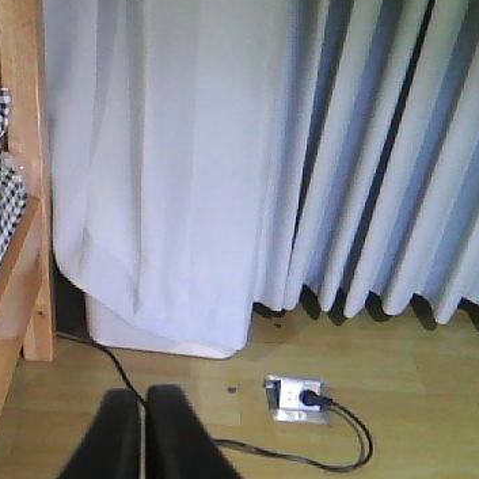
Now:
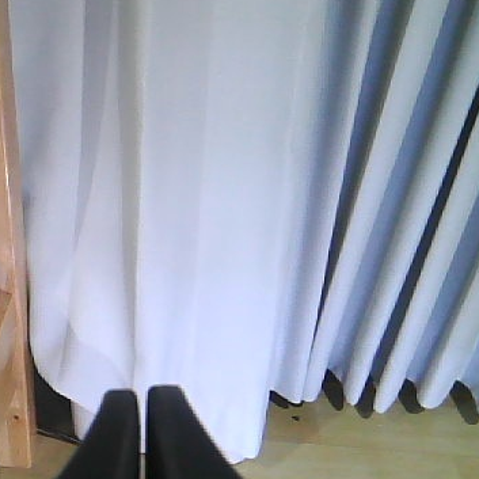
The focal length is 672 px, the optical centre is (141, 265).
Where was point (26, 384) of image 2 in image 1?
[49, 284]
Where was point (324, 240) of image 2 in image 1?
[299, 162]
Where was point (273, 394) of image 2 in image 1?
[257, 304]
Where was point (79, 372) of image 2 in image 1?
[94, 269]
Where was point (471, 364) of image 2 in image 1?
[428, 278]
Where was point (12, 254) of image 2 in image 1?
[41, 164]
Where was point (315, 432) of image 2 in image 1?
[294, 336]
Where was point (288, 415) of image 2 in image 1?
[271, 323]
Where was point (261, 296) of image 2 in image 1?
[245, 204]
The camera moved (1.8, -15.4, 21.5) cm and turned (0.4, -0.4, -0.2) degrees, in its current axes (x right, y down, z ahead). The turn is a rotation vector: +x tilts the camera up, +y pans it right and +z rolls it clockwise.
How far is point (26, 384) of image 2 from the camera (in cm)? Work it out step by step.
Match in image 1: (49, 284)
Lens distortion: small
With the camera's turn undone = (49, 284) rotated by (-0.4, 0.4, 0.2) degrees = (54, 288)
Parallax in y = 288 − 384 = -96 px
Pixels from centre = 288 − 265 = 23 px
Depth = (focal length × move down − pixels from centre × move ahead) / parallax = (672 × (-15.4) − 23 × 21.5) / (-96) = (-10348.8 − 494.5) / (-96) = -10843.3 / (-96) = 113.0 cm
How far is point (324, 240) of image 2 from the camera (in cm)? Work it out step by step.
Match in image 1: (299, 162)
Lens distortion: small
With the camera's turn undone = (299, 162) rotated by (-0.4, 0.4, 0.2) degrees = (304, 167)
Parallax in y = 167 − 240 = -73 px
Pixels from centre = 167 − 265 = -98 px
Depth = (focal length × move down − pixels from centre × move ahead) / parallax = (672 × (-15.4) − (-98) × 21.5) / (-73) = (-10348.8 − (-2107)) / (-73) = -8241.8 / (-73) = 112.9 cm
